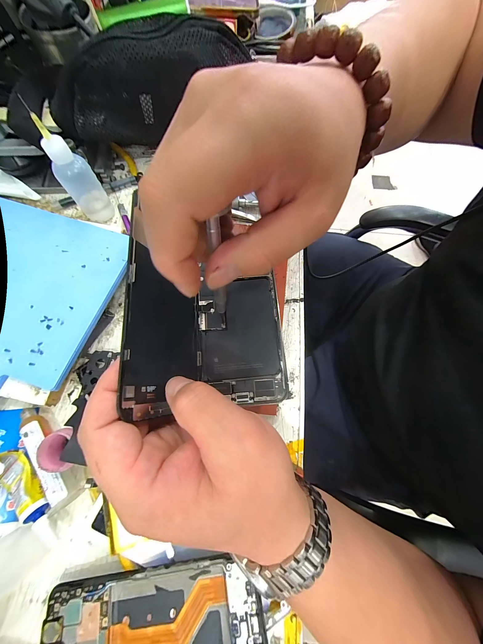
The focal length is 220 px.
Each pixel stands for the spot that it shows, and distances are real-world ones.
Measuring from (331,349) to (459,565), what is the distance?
30.6 cm

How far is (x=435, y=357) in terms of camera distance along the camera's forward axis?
0.692 ft

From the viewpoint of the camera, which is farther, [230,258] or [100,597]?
[100,597]

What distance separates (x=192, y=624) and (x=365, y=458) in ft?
0.924

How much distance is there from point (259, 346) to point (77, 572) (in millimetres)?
228

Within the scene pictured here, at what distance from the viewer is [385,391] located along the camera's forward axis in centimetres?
27.3

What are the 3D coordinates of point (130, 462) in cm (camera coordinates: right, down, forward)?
(-5.1, 6.4, 10.2)

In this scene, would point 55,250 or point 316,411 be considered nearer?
point 55,250

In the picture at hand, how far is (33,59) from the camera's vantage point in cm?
33.1

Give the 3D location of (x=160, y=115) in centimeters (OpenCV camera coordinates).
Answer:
(-9.9, -25.1, 27.2)

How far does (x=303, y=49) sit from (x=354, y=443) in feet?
1.369

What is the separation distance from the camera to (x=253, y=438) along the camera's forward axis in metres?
0.109

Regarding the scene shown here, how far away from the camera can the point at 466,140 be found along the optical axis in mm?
231

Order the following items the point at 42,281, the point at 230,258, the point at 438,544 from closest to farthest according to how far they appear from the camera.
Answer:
the point at 230,258 → the point at 42,281 → the point at 438,544

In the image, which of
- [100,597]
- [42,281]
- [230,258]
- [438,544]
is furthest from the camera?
[438,544]

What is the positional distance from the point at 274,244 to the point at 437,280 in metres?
0.233

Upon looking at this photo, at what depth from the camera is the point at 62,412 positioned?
0.701 feet

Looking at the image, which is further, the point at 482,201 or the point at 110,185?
the point at 110,185

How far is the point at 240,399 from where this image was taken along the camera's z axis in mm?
183

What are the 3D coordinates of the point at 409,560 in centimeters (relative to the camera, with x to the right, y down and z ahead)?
(13.2, 18.7, 17.6)

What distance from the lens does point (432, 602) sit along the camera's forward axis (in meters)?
0.160

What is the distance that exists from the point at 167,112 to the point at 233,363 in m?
0.312

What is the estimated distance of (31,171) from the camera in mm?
288
